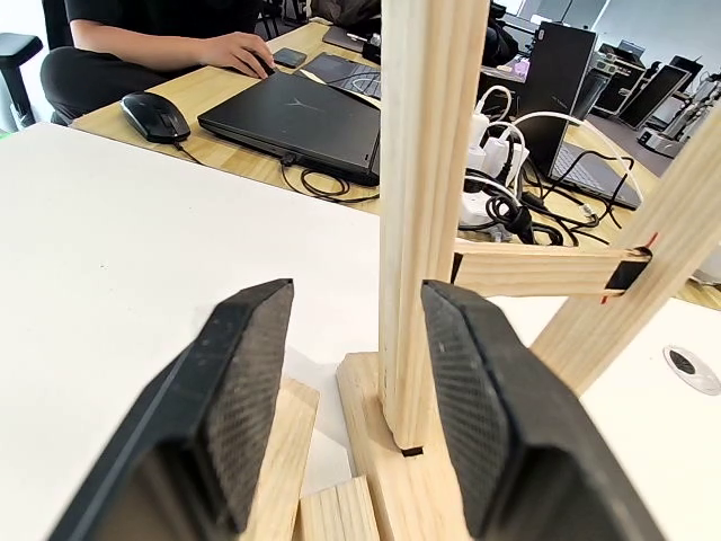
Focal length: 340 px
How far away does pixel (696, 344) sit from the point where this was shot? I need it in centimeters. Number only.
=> 33
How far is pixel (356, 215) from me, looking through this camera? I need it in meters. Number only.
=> 0.35
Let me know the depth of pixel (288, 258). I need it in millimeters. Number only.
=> 277
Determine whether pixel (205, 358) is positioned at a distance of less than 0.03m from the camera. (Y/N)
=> N
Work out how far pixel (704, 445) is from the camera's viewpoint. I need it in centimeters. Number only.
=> 25
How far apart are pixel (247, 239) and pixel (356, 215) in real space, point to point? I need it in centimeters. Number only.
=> 12
